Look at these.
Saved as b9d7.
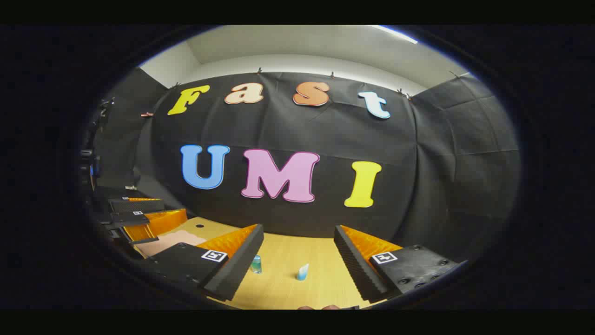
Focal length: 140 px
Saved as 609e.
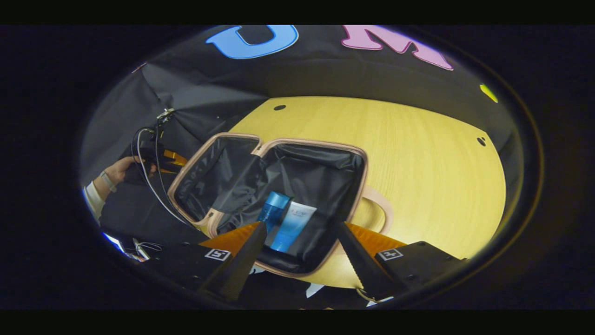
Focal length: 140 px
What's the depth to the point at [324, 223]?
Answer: I'd estimate 0.261 m.
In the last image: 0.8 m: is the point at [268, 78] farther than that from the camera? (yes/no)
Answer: no
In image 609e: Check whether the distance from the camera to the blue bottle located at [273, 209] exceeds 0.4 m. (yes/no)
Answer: no
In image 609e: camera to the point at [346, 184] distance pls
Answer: Around 0.282 m.
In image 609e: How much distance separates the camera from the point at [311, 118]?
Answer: The point at [311, 118] sits about 0.453 m away.
